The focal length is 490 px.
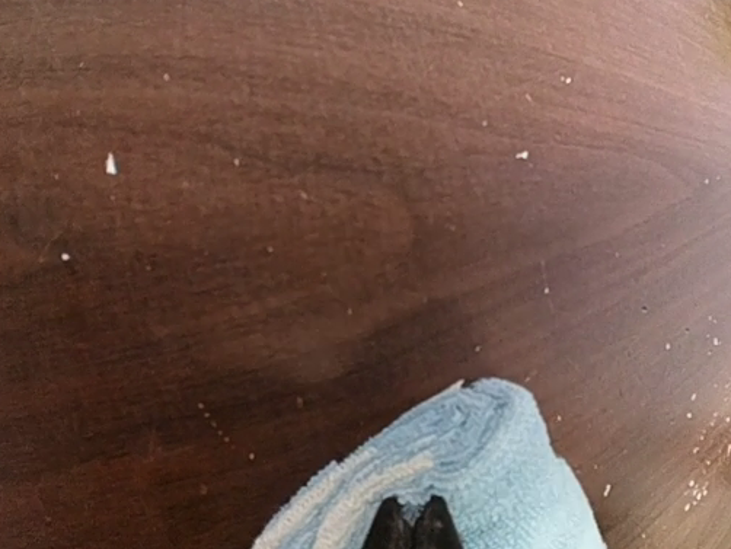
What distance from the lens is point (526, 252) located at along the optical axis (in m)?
0.149

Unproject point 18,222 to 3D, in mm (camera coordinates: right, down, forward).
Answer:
(-72, -10, 84)

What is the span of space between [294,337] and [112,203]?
0.166 ft

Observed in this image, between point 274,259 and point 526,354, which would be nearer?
point 274,259

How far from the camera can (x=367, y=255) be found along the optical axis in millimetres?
122

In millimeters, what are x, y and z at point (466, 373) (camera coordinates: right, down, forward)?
(28, 28, 134)

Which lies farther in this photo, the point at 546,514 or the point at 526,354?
the point at 526,354

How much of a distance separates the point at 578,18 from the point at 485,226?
0.119 metres

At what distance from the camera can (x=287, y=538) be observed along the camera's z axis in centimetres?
9.6

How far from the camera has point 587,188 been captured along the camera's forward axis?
0.168m

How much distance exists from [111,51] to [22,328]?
0.207 feet

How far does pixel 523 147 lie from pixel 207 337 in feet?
0.375

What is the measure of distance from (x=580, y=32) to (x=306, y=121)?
0.455 feet

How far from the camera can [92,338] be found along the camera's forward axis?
0.090 metres

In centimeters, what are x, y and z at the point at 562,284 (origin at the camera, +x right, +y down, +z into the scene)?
(6.6, 0.4, 15.6)

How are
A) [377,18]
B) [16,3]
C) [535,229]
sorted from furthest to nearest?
[535,229], [377,18], [16,3]

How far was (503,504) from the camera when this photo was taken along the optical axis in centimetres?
9.0

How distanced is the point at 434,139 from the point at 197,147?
66 millimetres

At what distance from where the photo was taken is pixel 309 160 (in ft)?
0.381

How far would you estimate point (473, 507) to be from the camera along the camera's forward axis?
8.8cm

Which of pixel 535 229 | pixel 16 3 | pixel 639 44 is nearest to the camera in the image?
pixel 16 3

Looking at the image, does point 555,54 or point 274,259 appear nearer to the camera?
point 274,259

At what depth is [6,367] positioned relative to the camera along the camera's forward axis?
8.1 centimetres
